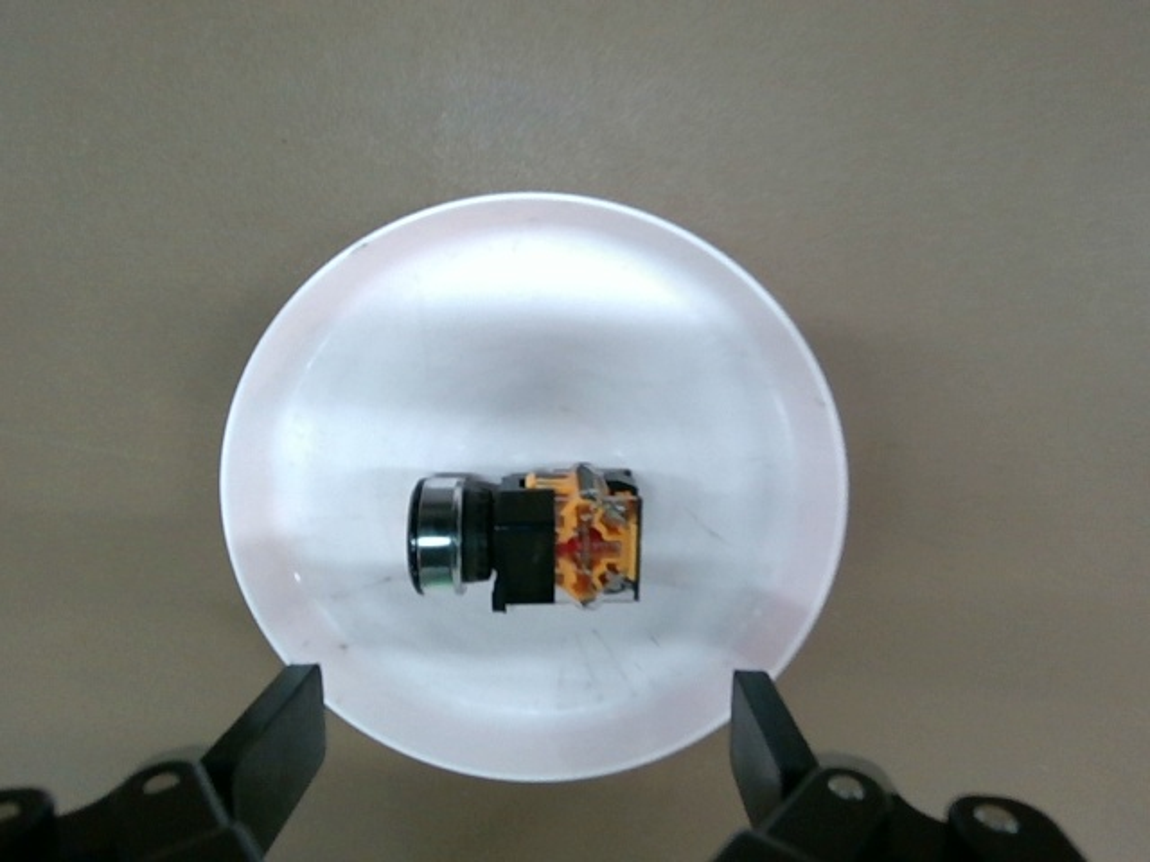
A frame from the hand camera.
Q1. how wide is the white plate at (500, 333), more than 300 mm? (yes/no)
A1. No

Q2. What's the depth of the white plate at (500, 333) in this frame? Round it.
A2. Around 0.21 m

